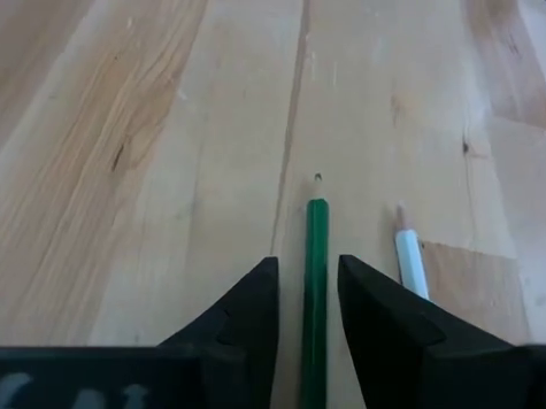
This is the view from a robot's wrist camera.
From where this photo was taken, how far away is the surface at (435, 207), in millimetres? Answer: The range from the camera to the surface at (435, 207) is 137 mm.
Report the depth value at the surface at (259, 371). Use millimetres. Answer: The surface at (259, 371) sits 65 mm from the camera.
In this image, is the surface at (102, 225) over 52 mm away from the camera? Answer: Yes.
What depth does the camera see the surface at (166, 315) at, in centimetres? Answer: From the lens, the surface at (166, 315) is about 10.0 cm away.
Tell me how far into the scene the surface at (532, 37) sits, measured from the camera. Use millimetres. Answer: The camera sees the surface at (532, 37) at a depth of 213 mm.
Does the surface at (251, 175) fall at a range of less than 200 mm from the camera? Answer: Yes.
